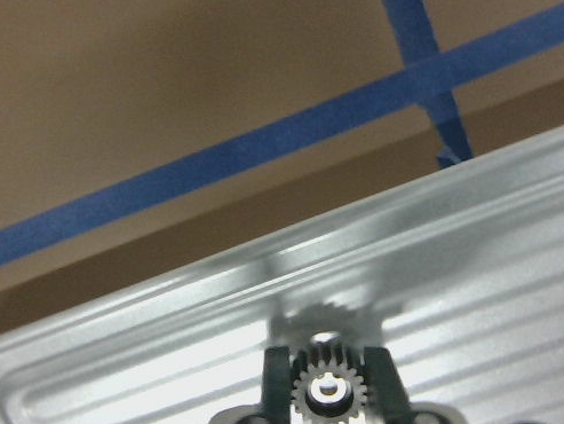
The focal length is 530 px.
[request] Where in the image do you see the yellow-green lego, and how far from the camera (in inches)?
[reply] This photo doesn't show any yellow-green lego.
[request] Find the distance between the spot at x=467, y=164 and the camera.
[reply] 5.5 inches
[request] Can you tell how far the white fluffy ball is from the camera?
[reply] No white fluffy ball in view, so I can't say.
